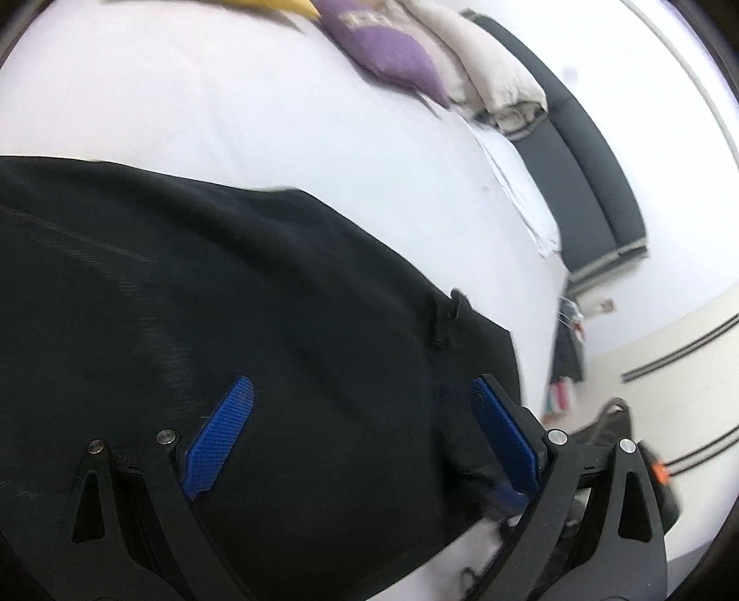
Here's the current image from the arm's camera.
Which one is less deep in the scene, the surface at (411,107) or the surface at (519,430)? The surface at (519,430).
How far does the camera sit from the dark grey headboard? If something is missing from the image, reply 'absent'. 1.25m.
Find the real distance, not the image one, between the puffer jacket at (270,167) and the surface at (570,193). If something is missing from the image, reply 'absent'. absent
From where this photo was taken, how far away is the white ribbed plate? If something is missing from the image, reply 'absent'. absent
Q: distance between the surface at (568,379) and the surface at (480,95)? 1.64m.
